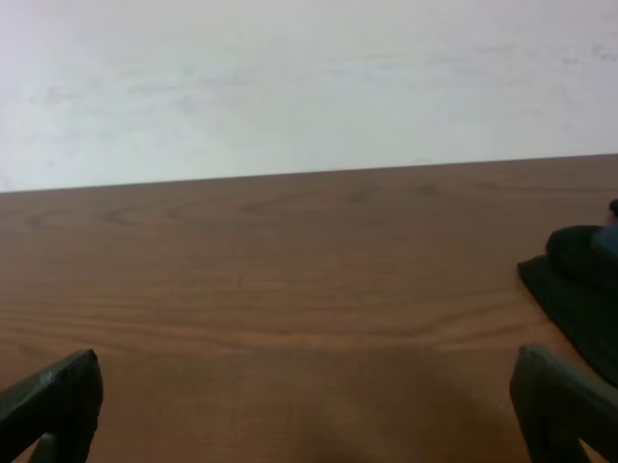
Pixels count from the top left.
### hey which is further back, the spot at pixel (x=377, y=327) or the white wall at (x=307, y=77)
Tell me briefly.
Farther: the white wall at (x=307, y=77)

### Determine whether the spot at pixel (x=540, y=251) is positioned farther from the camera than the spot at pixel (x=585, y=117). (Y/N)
N.

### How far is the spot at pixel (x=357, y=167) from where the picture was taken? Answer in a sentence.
I'd say 23.1 inches.

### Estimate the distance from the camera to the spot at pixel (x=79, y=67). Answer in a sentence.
It's about 21.4 inches away.

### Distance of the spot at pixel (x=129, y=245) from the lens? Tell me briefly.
Depth: 18.8 inches.

